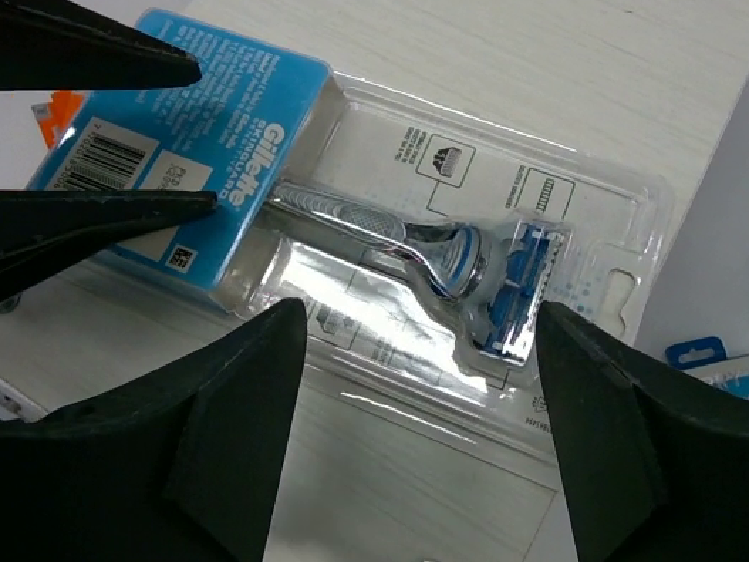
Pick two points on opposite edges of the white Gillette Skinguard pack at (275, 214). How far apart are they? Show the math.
Physical size ≈ 18.6 cm
Opposite edges: (62, 141), (633, 338)
Size in pixels = sqrt((633 - 62)^2 + (338 - 141)^2) = 604 px
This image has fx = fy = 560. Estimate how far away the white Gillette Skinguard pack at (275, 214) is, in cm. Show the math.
Distance from the camera = focal length * physical size / size in pixels = 560 * 18.6 / 604 = 17.2 cm
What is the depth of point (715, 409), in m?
0.074
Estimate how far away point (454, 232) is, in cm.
16.7
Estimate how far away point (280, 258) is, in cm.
18.0
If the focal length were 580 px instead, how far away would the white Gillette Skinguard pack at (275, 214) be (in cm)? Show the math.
Distance from the camera = focal length * physical size / size in pixels = 580 * 18.6 / 604 = 17.9 cm
